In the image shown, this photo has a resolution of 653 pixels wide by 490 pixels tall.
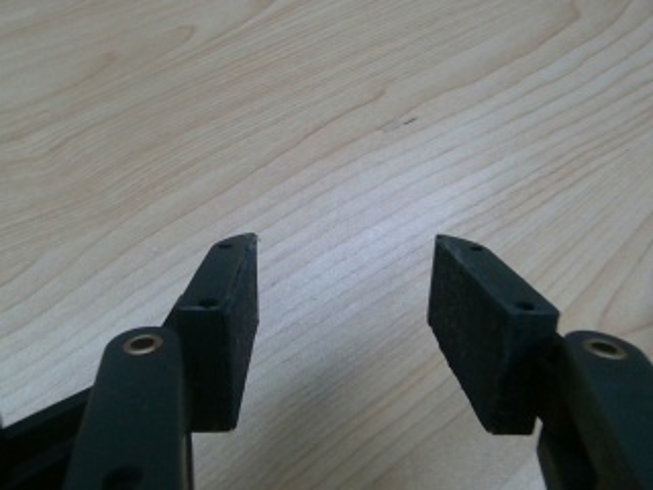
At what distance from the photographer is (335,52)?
21.7cm

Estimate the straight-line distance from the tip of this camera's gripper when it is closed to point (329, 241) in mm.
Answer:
47

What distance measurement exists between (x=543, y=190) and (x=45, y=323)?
0.186 metres

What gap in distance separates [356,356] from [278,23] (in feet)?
0.583

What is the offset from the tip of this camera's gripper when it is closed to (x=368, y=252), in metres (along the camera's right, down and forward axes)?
(0.011, -0.005, 0.045)

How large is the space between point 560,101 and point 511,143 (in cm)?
4.0

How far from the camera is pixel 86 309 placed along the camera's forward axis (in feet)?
0.463

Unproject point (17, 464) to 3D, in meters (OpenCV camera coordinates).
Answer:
(-0.043, 0.030, 0.058)

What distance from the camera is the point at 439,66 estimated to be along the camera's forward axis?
215 mm

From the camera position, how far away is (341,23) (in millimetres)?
230

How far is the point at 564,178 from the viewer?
182mm

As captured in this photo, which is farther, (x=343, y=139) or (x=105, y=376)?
(x=343, y=139)

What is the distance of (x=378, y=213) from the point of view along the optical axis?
16.8 centimetres

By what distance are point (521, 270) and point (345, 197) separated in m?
0.068

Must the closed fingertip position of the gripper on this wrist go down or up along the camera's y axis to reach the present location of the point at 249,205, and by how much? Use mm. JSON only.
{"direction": "up", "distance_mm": 23}

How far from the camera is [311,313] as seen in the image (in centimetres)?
14.5

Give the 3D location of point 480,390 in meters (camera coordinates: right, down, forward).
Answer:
(0.028, 0.027, 0.082)

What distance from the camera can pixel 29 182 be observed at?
0.547 feet

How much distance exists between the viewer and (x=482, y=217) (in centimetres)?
17.0

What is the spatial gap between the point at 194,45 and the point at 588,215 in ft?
0.628

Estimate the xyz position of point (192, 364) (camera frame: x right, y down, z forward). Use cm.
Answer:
(-2.3, 2.0, 7.4)

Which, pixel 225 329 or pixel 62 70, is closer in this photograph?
pixel 225 329

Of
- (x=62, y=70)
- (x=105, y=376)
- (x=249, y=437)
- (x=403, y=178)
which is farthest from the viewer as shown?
(x=62, y=70)

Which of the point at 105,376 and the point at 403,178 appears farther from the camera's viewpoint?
the point at 403,178

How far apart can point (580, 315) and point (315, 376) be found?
9.0 centimetres

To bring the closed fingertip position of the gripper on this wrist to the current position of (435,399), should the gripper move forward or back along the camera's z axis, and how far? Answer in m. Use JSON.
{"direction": "forward", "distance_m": 0.019}

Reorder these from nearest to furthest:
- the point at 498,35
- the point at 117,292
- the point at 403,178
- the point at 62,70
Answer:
the point at 117,292 → the point at 403,178 → the point at 62,70 → the point at 498,35
